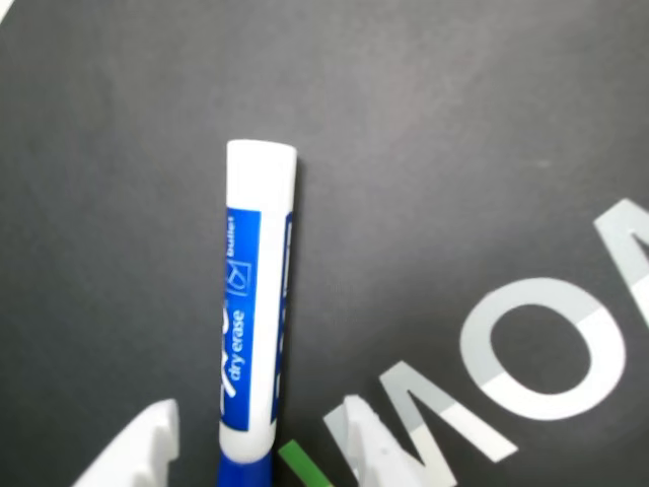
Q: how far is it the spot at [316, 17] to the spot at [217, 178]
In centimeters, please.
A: They're about 5 cm apart.
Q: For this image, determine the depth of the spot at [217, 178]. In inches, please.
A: Maybe 4 in.
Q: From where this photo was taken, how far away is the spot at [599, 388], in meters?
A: About 0.09 m.
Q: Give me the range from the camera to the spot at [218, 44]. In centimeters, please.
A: Around 10 cm.
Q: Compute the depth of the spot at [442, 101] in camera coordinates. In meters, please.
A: Its depth is about 0.09 m.
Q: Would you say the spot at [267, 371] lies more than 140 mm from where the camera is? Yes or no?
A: No
